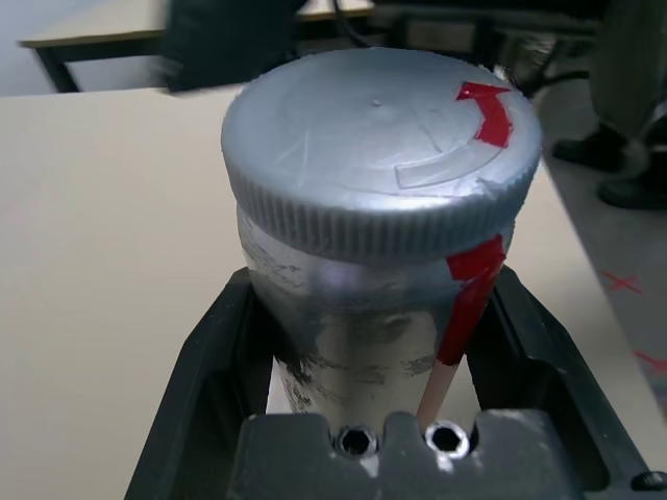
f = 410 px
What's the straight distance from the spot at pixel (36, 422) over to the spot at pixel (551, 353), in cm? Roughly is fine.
roughly 30 cm

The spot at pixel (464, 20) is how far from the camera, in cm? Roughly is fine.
It's 13 cm away.

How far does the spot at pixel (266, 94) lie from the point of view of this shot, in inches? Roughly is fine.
Maybe 3 in.

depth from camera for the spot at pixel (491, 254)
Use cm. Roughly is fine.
Its depth is about 8 cm.

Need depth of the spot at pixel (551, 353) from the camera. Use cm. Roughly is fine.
Roughly 9 cm.

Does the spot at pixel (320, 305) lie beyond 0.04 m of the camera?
yes

